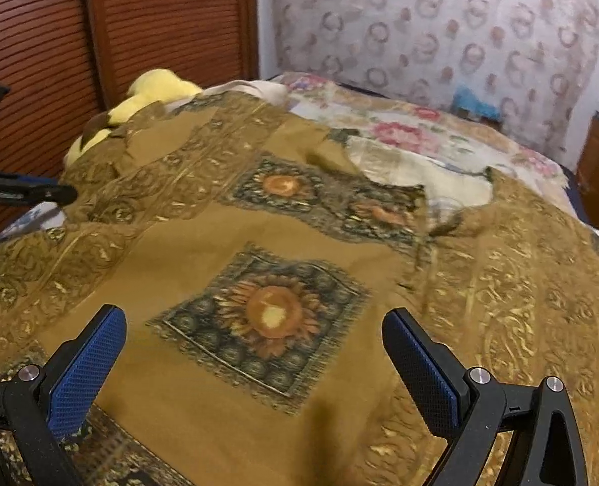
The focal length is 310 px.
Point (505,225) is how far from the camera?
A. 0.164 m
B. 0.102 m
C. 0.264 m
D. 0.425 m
C
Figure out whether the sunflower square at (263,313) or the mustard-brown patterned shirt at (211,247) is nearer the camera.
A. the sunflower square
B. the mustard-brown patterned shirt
A
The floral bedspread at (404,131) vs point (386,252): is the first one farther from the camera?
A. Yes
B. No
A
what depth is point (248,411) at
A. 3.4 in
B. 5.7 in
B
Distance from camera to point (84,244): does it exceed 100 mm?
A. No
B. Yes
B
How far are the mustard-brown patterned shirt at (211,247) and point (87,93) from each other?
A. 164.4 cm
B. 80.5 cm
B
